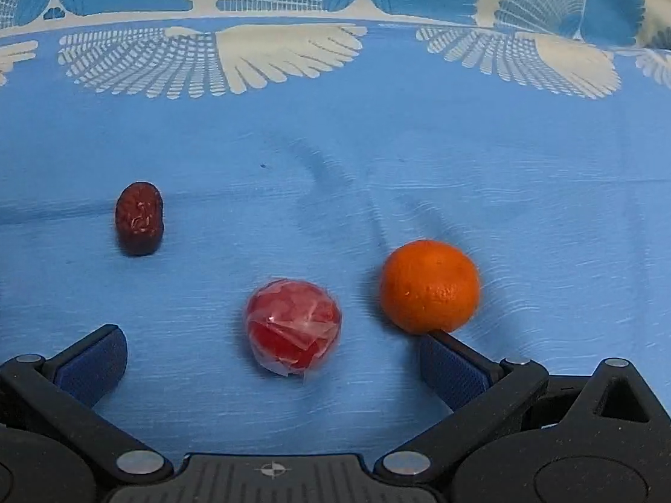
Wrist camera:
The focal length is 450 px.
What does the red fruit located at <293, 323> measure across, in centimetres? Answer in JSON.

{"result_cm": 3.0}

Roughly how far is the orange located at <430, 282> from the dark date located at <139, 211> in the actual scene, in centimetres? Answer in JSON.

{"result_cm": 11.8}

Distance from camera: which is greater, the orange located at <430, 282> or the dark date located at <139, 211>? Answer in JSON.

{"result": "dark date"}

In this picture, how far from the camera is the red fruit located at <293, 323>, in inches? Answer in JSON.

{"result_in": 5.3}

